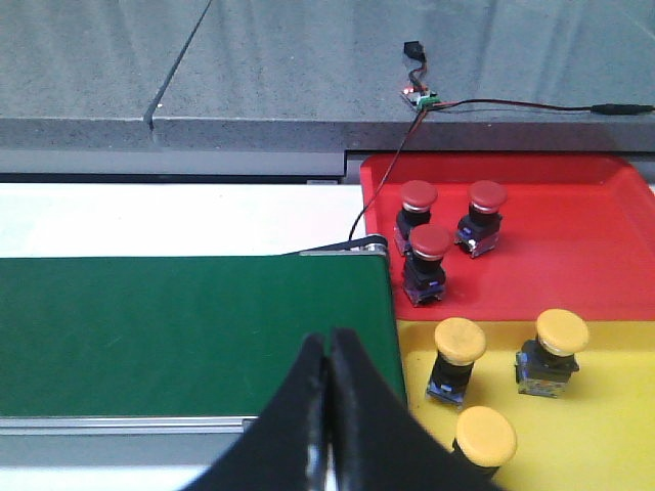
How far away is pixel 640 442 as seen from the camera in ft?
1.28

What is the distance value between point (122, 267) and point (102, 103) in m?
0.25

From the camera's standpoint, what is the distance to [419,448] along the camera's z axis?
6.8 cm

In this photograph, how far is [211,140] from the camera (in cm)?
58.3

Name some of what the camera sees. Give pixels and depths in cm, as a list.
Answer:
- red tray [573,277]: 51.5 cm
- yellow tray [604,431]: 39.6 cm

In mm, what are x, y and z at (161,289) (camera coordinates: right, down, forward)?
(-133, 46, 413)

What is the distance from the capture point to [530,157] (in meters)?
0.60

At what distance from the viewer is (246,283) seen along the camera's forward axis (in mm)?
418

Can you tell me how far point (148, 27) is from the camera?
0.76 metres

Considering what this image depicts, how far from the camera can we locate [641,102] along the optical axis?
1.956ft

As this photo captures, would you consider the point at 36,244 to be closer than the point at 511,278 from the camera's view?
No

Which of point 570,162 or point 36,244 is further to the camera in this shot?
point 570,162

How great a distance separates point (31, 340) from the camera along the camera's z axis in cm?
37.7

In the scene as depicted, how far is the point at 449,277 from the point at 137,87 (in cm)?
43.1

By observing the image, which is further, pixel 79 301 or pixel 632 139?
pixel 632 139

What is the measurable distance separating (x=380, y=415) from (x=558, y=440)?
1.252ft

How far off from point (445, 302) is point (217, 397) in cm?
24.5

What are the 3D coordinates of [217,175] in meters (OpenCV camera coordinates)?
(-0.134, -0.073, 0.634)
